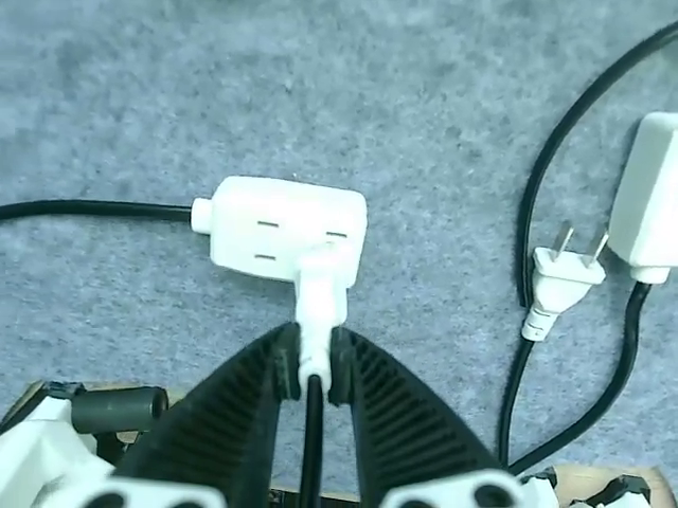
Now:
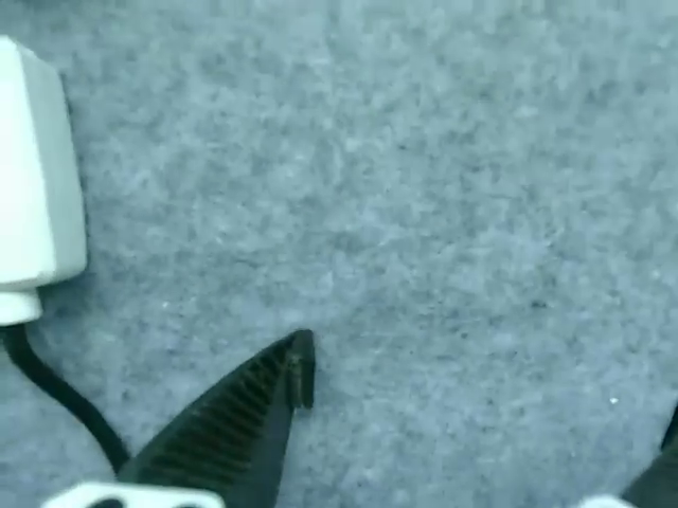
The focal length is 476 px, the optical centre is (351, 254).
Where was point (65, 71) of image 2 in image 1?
out of view
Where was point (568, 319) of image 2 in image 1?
out of view
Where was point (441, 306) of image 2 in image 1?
out of view
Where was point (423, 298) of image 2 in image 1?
out of view
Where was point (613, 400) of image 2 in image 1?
out of view
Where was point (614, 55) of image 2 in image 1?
out of view
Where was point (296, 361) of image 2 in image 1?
on the gripper
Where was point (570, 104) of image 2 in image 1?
out of view
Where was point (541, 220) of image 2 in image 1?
out of view
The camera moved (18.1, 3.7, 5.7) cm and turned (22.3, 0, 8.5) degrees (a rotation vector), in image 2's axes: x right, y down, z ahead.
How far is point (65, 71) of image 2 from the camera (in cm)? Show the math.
Match in image 1: out of view, so can't triangulate
Depth by eye ≈ 10.9 cm
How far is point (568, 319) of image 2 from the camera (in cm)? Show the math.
Match in image 1: out of view, so can't triangulate
Depth by eye ≈ 12.4 cm
